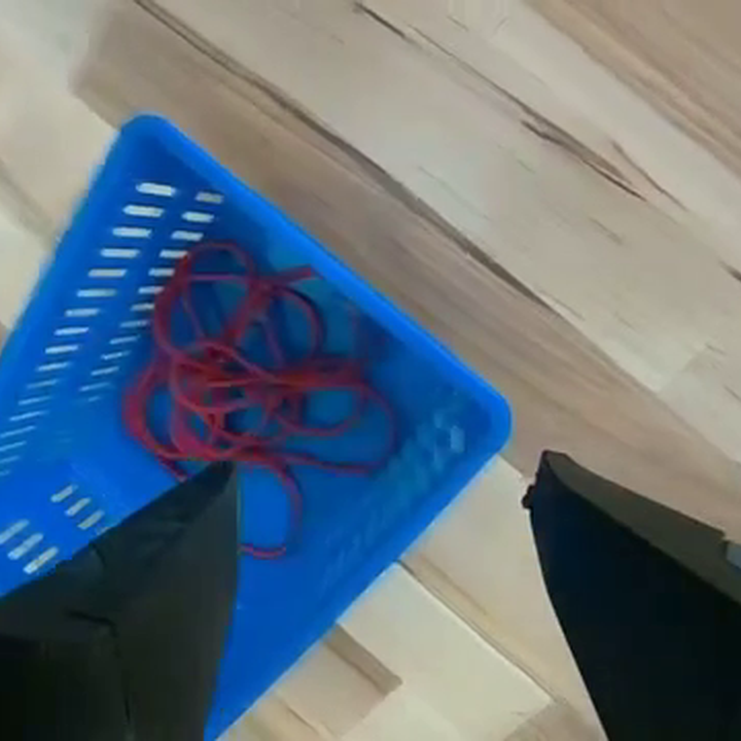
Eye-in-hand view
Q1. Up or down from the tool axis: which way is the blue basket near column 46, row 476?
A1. Down

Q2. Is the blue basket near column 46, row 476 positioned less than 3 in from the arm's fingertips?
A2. No

